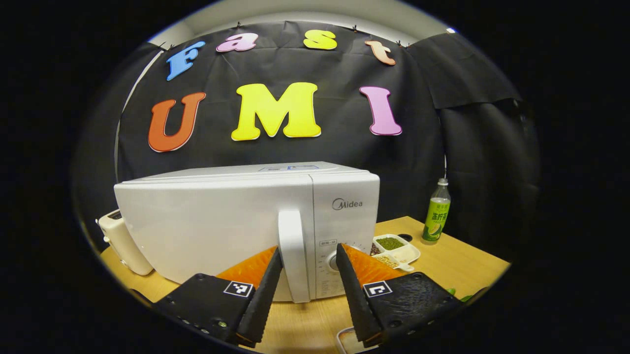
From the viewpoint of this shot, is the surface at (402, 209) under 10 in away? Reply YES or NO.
NO
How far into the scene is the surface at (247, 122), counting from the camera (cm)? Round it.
51 cm
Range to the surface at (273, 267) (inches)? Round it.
4 in
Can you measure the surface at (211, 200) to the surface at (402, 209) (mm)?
731 mm
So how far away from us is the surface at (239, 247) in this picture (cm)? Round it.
14 cm
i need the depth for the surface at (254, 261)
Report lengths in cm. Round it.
11 cm
